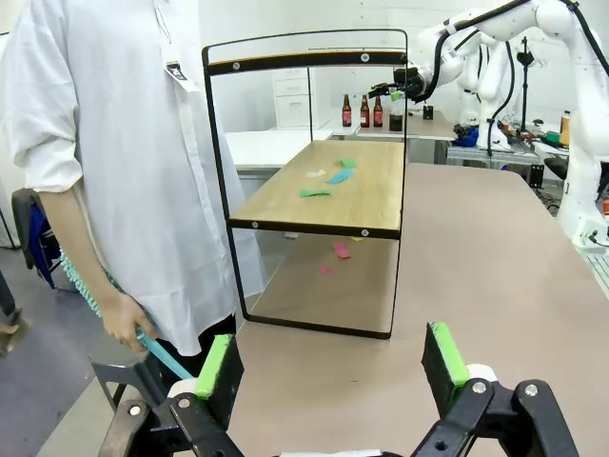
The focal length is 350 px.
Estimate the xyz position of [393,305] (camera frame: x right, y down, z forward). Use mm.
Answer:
(122, 102, 485)

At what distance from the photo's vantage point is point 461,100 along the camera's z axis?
9.343ft

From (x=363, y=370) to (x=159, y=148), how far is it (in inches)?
18.22

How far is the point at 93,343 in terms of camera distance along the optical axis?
148.9 centimetres

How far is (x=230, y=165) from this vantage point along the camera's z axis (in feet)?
2.373

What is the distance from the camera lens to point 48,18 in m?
0.330

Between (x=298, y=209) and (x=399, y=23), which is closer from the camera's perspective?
(x=298, y=209)

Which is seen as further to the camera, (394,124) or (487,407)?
(394,124)

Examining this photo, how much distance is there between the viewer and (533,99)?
3.147 meters

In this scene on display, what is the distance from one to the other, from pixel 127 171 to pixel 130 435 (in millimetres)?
519

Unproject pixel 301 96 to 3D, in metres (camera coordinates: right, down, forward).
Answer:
(-0.055, -0.930, 2.213)

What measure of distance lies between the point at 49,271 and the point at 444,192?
2.276 metres

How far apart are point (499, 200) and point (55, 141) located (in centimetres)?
96.1

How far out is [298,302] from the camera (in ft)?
1.693

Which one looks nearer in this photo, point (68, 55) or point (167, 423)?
point (167, 423)

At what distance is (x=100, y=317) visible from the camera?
1652 mm

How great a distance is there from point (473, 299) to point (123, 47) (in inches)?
26.68

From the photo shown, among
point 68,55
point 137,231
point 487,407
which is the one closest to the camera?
point 487,407

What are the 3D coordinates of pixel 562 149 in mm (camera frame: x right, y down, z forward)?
(1635, -545, 1760)

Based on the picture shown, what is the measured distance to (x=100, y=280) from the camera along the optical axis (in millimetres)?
516

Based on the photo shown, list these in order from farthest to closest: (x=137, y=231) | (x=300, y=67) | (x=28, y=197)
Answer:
(x=28, y=197)
(x=137, y=231)
(x=300, y=67)

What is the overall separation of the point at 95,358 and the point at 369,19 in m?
3.536

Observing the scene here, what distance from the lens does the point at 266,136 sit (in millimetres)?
1572
